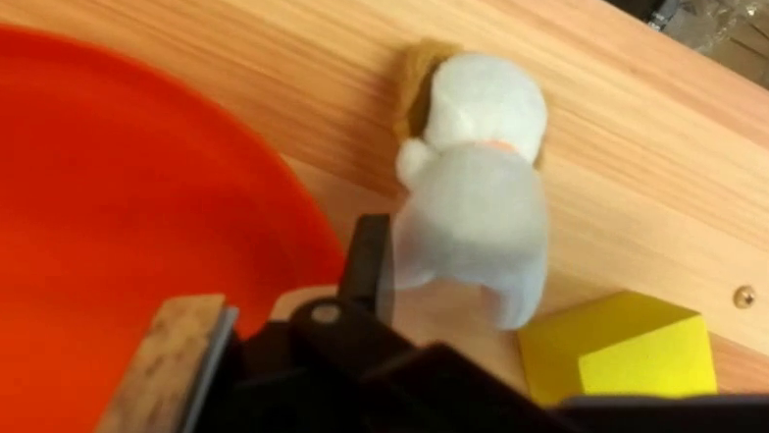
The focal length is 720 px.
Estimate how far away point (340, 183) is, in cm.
20.0
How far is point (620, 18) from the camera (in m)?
0.21
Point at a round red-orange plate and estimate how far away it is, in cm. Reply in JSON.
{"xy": [38, 179], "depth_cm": 18.0}
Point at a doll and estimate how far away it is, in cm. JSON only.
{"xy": [479, 198], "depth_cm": 16.2}
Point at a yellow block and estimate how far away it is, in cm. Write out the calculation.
Position in the image: (625, 355)
Opposite edges: (519, 353), (710, 339)
Size in the image = sqrt((710 - 519)^2 + (353 - 339)^2) = 192 px
Actual size ≈ 5.6 cm
Depth = focal length * actual size / size in the image = 720 * 5.6 / 192 = 21.0 cm
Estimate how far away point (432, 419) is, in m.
0.09
